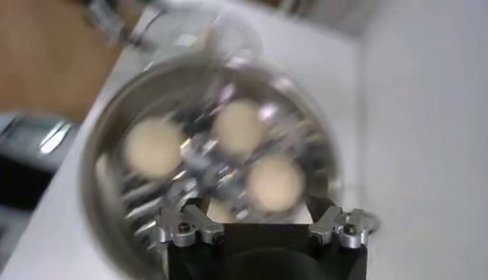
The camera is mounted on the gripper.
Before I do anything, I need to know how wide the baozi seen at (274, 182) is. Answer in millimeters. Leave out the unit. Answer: 69
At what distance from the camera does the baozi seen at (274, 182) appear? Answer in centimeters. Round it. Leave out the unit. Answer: 32
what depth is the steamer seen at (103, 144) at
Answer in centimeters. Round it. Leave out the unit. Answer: 29
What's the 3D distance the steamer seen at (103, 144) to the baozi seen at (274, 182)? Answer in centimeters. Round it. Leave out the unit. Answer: 21
